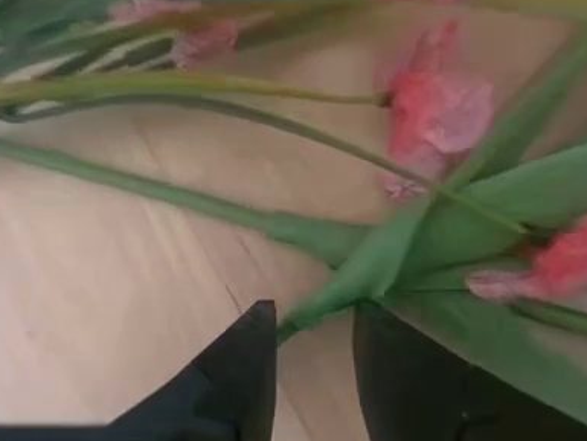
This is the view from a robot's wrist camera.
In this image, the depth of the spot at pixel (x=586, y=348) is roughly 4.1 in.
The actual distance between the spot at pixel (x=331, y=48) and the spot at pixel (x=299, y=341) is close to 2.7 in.
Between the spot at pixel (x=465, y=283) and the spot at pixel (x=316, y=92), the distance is 2.1 in.
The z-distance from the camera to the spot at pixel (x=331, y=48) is 4.5 in.
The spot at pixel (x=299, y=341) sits 4.6 in from the camera.
